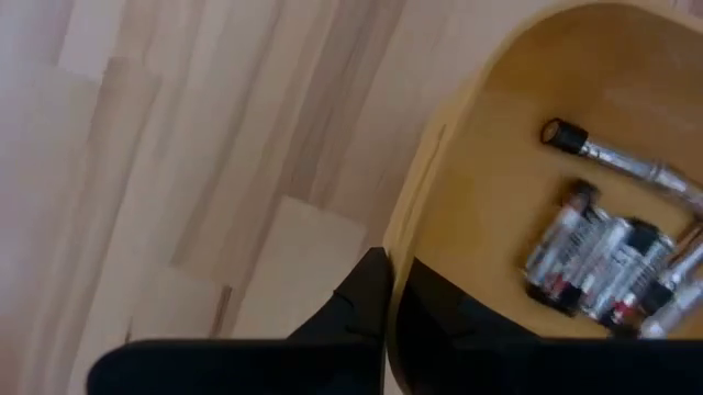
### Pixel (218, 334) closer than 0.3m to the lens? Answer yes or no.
Yes

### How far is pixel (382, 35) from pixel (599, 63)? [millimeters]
I'd say 84mm.

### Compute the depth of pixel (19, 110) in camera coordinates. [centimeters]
Depth: 16.6cm.

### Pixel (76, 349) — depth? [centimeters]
That's 17.6cm.

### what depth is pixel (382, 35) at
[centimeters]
Close to 15.3cm.

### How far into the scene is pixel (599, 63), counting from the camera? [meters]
I'd say 0.130m.

